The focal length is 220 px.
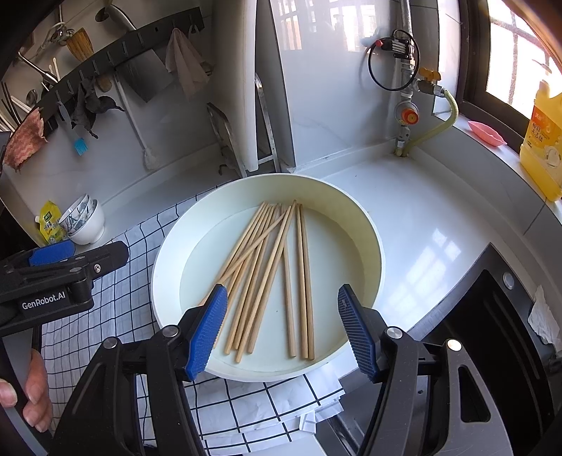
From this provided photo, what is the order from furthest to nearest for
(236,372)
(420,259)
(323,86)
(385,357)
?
1. (323,86)
2. (420,259)
3. (236,372)
4. (385,357)

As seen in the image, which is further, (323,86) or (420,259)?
(323,86)

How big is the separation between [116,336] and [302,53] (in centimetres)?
56.1

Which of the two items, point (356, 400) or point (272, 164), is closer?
point (356, 400)

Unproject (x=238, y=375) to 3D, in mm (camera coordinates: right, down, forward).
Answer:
(-39, 133, 161)

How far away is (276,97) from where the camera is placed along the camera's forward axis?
0.318 meters

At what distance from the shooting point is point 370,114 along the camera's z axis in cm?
39.1

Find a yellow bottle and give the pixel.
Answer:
(544, 140)

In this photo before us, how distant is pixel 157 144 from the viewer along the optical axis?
473 millimetres

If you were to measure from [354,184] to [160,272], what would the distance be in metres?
0.380

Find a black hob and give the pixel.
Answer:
(486,337)

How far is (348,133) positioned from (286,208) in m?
0.216

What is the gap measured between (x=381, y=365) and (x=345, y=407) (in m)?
0.202

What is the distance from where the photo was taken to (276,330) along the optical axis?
23.2 cm

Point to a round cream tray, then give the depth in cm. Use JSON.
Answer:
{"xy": [370, 238], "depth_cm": 25.0}

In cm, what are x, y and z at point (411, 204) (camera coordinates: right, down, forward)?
(25.0, -4.8, 36.3)

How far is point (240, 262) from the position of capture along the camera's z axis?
291mm

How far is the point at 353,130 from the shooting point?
15.90 inches

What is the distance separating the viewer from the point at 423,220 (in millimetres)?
335

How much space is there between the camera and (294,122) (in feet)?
1.118
